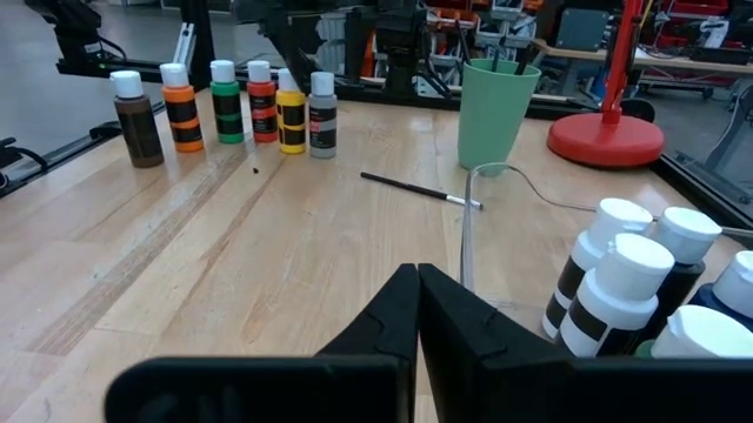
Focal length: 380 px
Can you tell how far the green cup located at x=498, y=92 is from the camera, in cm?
approx. 41.7 centimetres
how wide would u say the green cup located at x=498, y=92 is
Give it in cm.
approx. 7.2 centimetres
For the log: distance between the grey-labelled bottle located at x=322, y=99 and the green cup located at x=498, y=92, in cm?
approx. 20.0 centimetres
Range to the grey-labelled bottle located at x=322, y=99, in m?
approx. 0.454 metres
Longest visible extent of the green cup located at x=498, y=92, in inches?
approx. 4.7 inches
